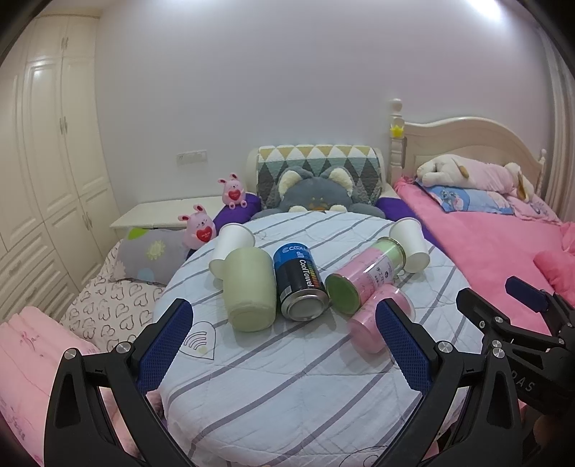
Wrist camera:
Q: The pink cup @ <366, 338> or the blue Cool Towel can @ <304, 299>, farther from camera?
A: the blue Cool Towel can
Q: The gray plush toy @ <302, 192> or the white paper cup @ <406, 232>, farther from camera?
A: the gray plush toy
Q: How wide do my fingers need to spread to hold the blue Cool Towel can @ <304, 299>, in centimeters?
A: 5.9cm
